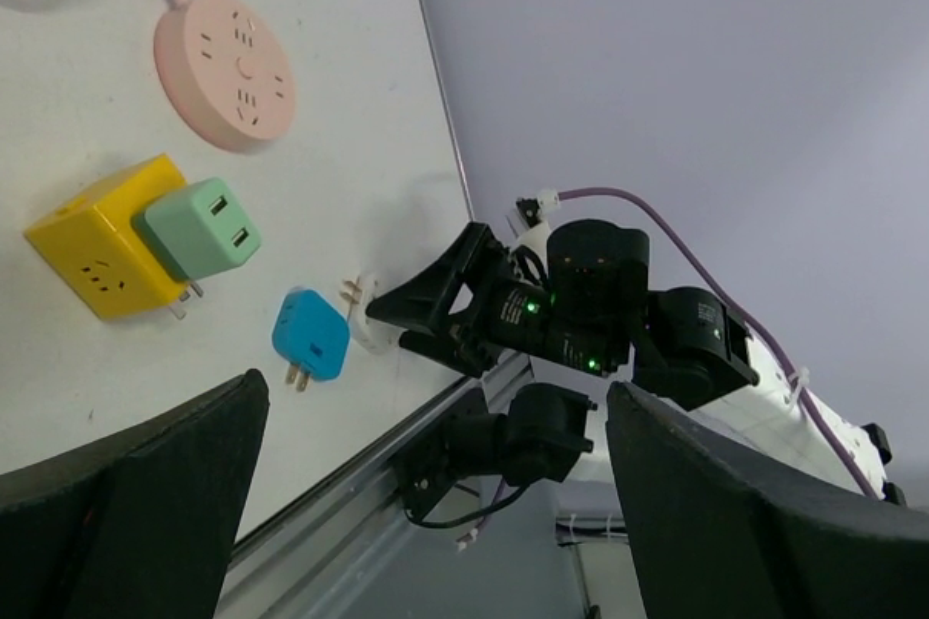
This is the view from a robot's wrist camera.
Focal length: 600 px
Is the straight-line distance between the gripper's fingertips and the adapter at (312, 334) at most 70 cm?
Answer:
yep
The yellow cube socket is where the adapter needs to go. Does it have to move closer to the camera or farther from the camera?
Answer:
closer
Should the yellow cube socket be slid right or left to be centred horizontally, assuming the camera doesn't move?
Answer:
right
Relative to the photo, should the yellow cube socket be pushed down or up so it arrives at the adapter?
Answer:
down
